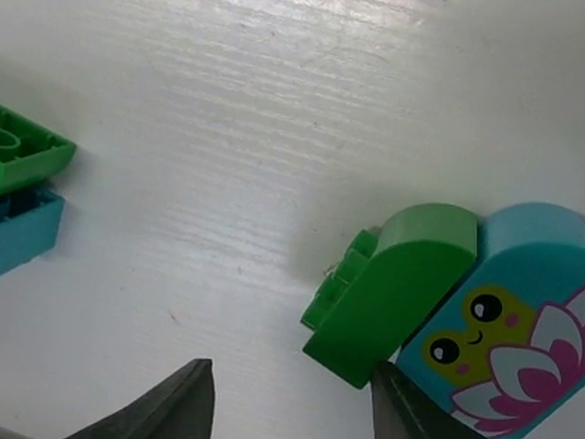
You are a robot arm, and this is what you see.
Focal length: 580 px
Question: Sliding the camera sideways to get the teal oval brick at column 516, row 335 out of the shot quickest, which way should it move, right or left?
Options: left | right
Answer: left

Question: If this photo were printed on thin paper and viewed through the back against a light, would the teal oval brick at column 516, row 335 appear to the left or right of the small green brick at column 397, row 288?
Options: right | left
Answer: left

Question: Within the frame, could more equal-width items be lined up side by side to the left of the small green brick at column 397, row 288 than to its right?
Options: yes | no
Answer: yes

